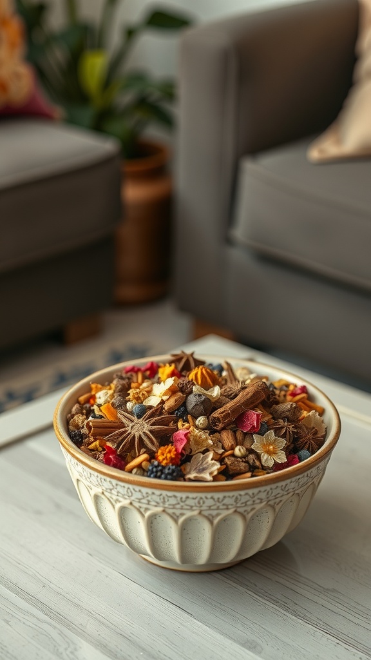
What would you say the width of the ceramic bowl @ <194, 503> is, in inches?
Approx. 5.5 in.
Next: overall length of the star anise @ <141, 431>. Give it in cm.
Approx. 4.2 cm.
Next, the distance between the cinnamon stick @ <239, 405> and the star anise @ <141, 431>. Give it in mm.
Approx. 61 mm.
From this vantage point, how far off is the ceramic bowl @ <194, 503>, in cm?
Approx. 71.7 cm.
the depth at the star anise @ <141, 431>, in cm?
Approx. 74.5 cm.
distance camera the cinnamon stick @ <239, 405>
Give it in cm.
Approx. 75.5 cm.
